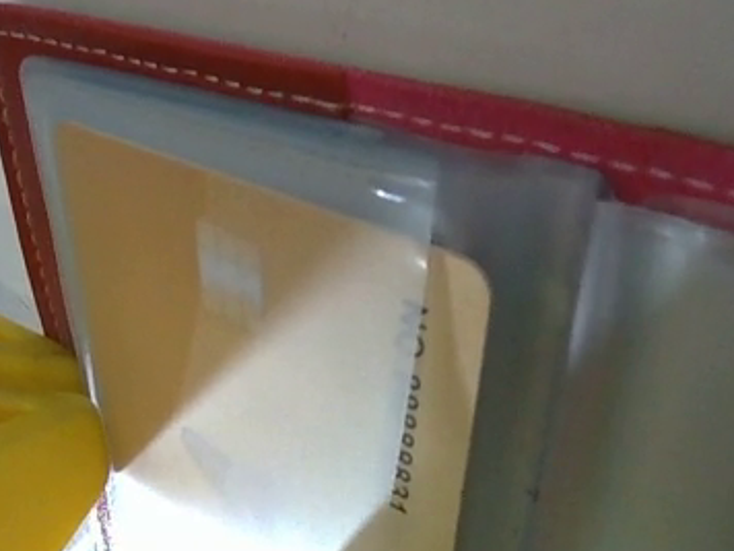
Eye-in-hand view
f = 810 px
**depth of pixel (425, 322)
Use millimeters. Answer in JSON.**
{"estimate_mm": 70}

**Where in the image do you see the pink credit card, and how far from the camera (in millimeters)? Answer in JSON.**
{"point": null, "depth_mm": null}

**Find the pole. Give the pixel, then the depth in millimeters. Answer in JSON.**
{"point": null, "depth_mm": null}

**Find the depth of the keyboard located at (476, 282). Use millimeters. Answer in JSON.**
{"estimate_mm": null}

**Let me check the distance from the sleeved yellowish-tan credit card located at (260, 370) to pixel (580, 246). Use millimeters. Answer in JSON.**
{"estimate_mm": 38}

